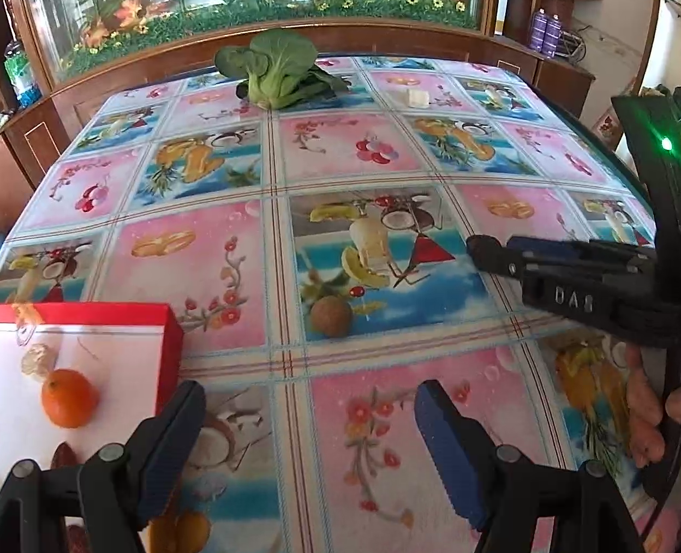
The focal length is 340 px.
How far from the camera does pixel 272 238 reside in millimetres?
231

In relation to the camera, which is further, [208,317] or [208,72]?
[208,72]

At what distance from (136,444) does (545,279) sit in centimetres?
16.0

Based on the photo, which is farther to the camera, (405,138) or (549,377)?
(405,138)

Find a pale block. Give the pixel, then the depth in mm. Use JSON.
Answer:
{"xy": [416, 97], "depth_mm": 371}

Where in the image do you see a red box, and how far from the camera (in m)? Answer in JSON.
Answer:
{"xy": [43, 310], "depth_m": 0.151}

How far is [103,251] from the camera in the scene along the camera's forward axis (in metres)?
0.223

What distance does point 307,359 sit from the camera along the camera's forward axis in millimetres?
177

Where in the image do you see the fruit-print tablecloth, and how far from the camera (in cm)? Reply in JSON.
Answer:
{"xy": [339, 158], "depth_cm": 29.7}

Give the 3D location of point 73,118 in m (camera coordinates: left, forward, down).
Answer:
(1.027, 0.905, -0.661)

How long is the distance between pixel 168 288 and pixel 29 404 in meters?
0.130

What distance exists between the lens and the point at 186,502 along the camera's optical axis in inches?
4.84

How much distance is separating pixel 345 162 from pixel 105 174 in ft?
0.854

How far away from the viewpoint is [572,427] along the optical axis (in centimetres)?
15.0

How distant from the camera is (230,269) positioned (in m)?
0.214

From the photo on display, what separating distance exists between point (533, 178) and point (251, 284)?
300 mm

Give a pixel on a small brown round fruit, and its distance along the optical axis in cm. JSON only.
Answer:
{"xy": [330, 315], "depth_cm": 17.5}

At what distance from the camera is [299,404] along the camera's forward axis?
6.33 inches

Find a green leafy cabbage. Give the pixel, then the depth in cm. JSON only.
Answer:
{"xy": [277, 76], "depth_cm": 33.3}

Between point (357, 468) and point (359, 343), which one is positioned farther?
point (359, 343)

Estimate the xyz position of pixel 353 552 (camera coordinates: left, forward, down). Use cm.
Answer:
(-0.9, 11.4, 12.4)

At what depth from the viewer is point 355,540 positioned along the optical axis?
0.118 meters
